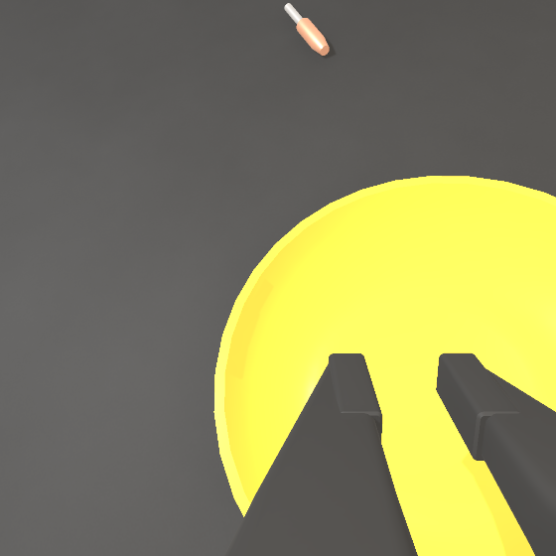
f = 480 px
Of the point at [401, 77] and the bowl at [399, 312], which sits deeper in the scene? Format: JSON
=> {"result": "point at [401, 77]"}
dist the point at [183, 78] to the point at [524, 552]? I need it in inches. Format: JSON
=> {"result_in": 9.2}
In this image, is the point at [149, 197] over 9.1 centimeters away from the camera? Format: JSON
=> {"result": true}
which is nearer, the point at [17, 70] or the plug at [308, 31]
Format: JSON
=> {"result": "plug at [308, 31]"}
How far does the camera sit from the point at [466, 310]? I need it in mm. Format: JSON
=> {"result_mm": 160}
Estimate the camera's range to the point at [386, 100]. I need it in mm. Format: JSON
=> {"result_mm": 211}
